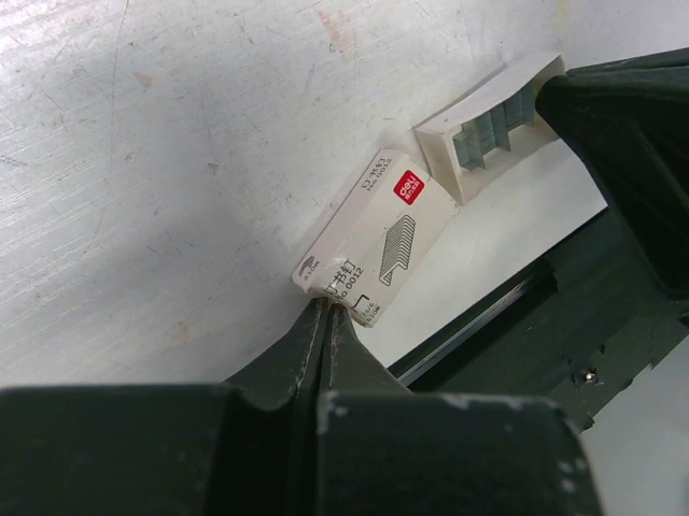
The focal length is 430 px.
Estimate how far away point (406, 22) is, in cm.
13.0
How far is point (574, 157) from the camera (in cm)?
18.9
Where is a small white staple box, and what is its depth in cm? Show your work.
Pixel: (395, 212)
Edges: (333, 299), (425, 171)
Span in pixels = √((425 − 333)² + (299 − 171)²) = 158 px
Real span ≈ 4.9 cm
Depth = focal length × real span / span in pixels = 430 × 4.9 / 158 = 13.3 cm
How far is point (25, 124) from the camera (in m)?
0.096
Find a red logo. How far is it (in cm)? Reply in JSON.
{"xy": [410, 185], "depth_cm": 13.2}
